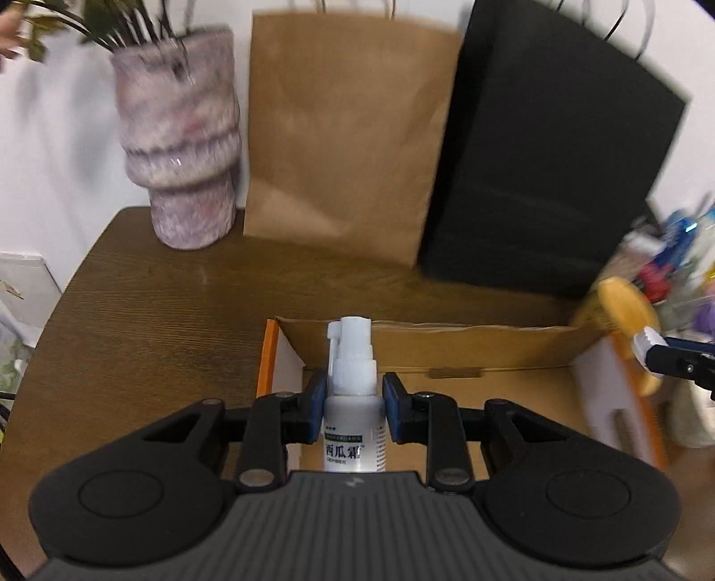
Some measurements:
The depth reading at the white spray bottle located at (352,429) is twelve centimetres.
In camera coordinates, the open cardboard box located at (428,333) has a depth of twenty-five centimetres.
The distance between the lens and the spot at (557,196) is twenty-nine centimetres.
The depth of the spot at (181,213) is thirty-two centimetres.
